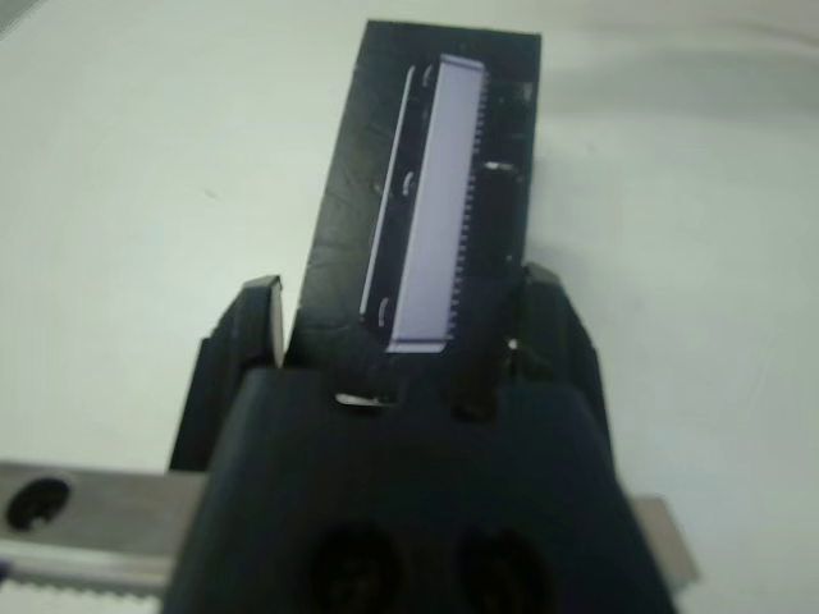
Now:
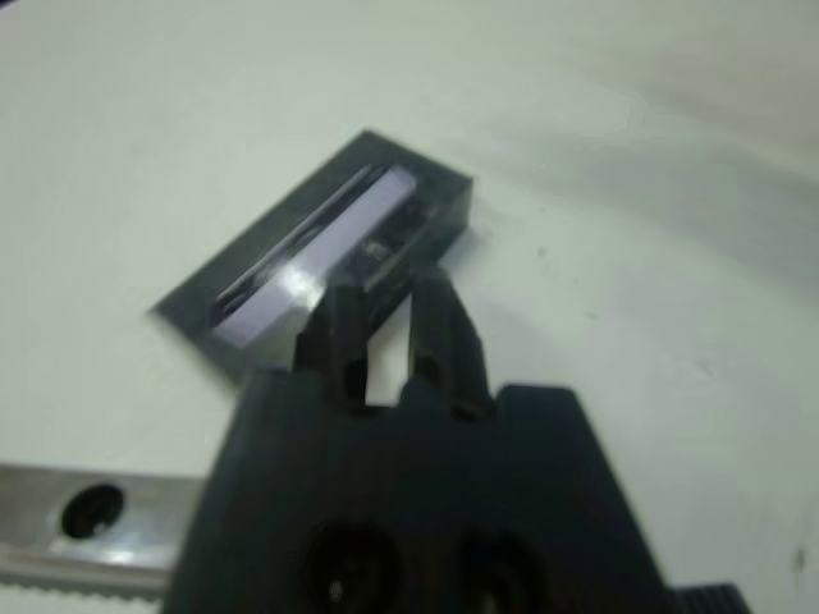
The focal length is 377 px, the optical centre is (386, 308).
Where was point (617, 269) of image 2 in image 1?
[645, 144]
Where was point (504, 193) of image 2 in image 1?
[541, 124]
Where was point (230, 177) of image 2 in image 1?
[320, 189]
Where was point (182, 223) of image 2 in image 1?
[306, 236]
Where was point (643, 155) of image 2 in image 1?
[614, 68]
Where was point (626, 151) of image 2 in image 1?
[602, 69]
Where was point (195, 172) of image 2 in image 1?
[285, 196]
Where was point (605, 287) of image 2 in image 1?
[645, 157]
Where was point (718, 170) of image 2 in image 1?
[665, 62]
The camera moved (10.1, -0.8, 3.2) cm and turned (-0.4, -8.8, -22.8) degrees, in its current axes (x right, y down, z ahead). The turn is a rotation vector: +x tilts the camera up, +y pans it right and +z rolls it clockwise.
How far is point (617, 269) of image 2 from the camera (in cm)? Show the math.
Match in image 1: (645, 144)
Lens distortion: small
Corrected for the turn = (645, 144) rotated by (0.4, 8.8, 22.8) degrees = (794, 259)
Shift in x = 794 − 617 = 177 px
Pixels from centre = 794 − 386 = 408 px
Depth = (focal length × move right − pixels from centre × move ahead) ÷ shift = (377 × 10.1 − 408 × 3.2) ÷ 177 = (3807.7 − 1305.6) ÷ 177 = 2502.1 ÷ 177 = 14.1 cm
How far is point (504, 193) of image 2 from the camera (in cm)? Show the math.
Match in image 1: (541, 124)
Lens distortion: small
Corrected for the turn = (541, 124) rotated by (0.4, 8.8, 22.8) degrees = (681, 197)
Shift in x = 681 − 504 = 177 px
Pixels from centre = 681 − 386 = 295 px
Depth = (focal length × move right − pixels from centre × move ahead) ÷ shift = (377 × 10.1 − 295 × 3.2) ÷ 177 = (3807.7 − 944) ÷ 177 = 2863.7 ÷ 177 = 16.2 cm
